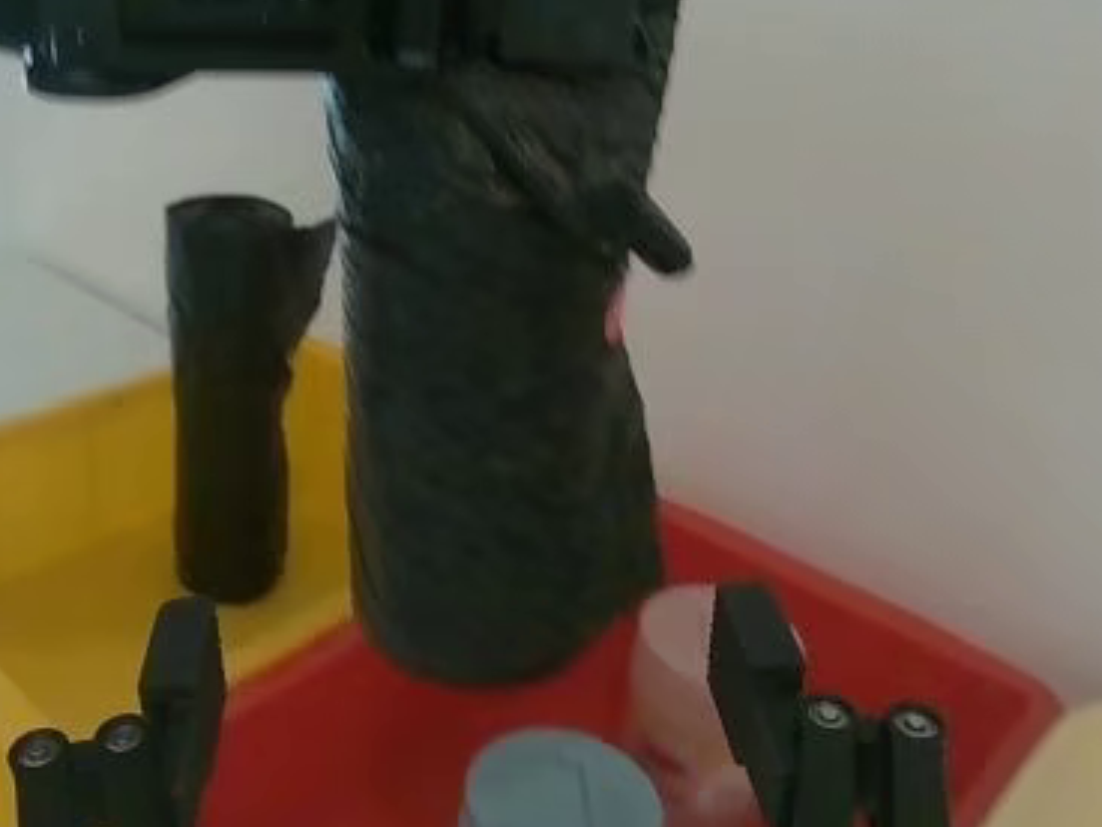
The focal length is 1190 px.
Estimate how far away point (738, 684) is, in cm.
15.9
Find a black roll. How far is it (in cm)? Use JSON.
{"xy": [241, 268], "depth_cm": 42.0}
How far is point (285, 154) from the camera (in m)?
0.61
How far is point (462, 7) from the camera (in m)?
0.16
